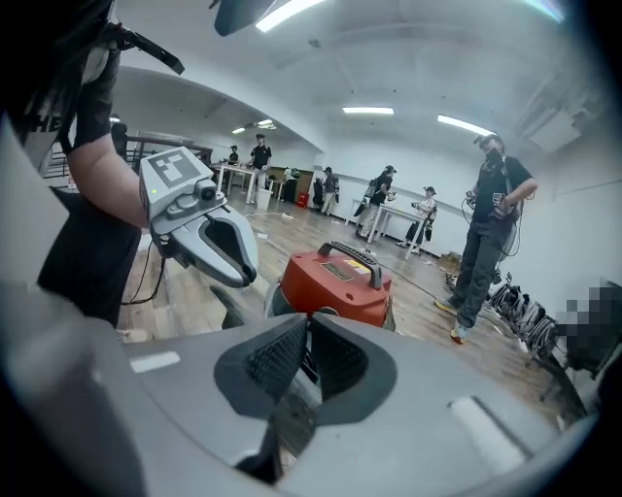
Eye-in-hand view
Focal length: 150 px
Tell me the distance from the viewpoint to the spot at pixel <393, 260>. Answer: 2.0 m
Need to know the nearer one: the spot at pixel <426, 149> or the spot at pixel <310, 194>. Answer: the spot at pixel <426, 149>
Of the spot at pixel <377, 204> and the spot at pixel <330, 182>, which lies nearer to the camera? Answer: the spot at pixel <377, 204>
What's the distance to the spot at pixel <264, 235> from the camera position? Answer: 1.6 m
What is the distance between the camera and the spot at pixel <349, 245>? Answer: 2.2 m
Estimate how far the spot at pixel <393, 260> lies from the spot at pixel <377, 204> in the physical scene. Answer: 1.2 m
